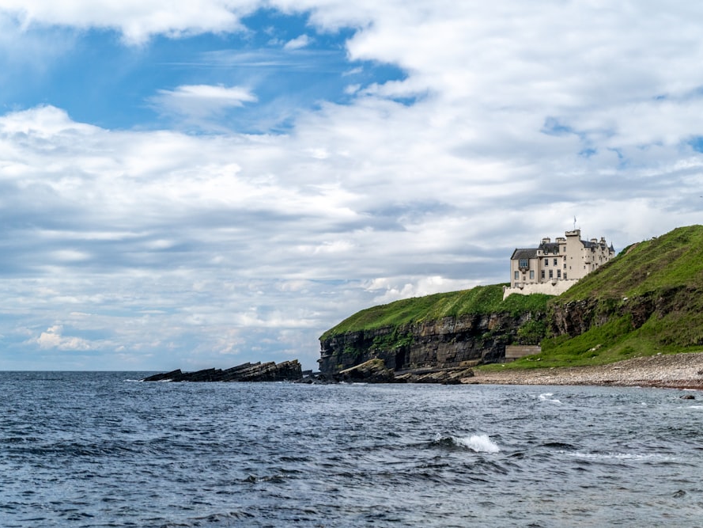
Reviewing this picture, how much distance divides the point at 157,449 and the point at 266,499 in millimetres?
14885

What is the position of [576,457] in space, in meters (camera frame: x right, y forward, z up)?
(10.12, 31.66, -8.71)

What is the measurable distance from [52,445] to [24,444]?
6.46 ft

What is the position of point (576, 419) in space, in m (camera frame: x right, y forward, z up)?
(15.56, 48.68, -10.77)

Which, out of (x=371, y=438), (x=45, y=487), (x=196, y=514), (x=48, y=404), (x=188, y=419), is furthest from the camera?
(x=48, y=404)

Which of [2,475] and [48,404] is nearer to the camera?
[2,475]

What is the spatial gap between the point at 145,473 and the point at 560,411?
1449 inches

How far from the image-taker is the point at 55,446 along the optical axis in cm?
3800

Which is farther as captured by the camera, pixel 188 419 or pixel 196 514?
pixel 188 419

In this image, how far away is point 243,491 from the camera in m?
25.3

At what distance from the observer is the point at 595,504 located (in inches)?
865

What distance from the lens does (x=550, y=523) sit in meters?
19.6

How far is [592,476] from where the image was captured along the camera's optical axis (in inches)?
1056

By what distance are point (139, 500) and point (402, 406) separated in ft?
145

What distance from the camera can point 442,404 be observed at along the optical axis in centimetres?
6790

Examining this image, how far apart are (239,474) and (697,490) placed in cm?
1702

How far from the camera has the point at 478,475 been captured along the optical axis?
2788 centimetres

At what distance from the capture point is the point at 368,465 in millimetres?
30838

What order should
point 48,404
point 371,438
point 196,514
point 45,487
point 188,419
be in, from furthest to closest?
point 48,404, point 188,419, point 371,438, point 45,487, point 196,514

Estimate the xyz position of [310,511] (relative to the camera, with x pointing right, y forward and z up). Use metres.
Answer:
(-1.27, 21.89, -7.68)

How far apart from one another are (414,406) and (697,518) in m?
46.2

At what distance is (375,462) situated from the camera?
31.5 metres

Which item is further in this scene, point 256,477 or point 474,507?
point 256,477
